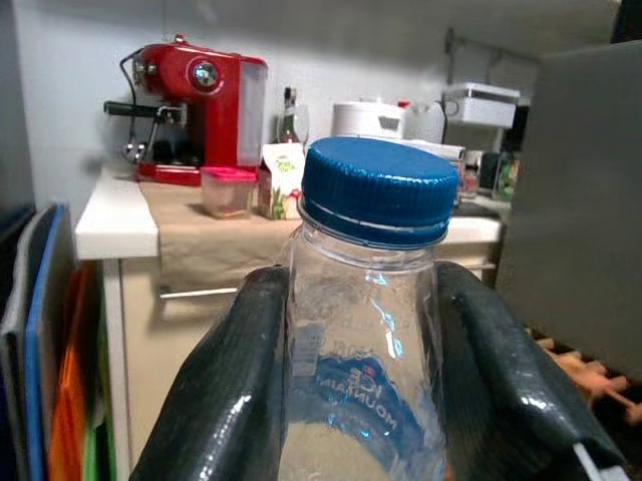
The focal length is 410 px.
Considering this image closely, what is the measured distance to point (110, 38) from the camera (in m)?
0.858

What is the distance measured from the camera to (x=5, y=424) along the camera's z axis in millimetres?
403

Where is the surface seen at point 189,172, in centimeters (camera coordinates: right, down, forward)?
(-27.4, -13.7, 82.1)

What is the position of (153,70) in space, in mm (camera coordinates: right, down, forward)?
(-322, -321, 762)

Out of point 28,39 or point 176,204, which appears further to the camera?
point 28,39

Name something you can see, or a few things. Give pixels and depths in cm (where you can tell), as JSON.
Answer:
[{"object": "clear plastic bottle", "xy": [367, 331]}, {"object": "small pink-lidded tub", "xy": [228, 191], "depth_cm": 57.9}, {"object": "small carton", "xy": [282, 180], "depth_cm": 61.7}, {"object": "brown mat", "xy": [200, 241], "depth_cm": 53.1}, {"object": "red espresso machine", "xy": [196, 111], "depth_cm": 83.9}]

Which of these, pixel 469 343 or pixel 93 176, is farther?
pixel 93 176

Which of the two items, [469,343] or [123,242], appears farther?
[123,242]

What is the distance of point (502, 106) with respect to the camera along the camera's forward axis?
4.063ft

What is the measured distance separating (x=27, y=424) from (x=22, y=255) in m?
0.237

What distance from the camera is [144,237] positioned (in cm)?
50.8

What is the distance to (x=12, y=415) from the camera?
15.84 inches

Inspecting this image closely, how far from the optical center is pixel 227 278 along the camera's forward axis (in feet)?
1.842

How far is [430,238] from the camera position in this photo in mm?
76

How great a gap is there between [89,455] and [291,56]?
924 mm

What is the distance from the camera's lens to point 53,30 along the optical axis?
2.700ft

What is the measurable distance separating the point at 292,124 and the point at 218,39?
10.07 inches

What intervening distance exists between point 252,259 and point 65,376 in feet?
0.913
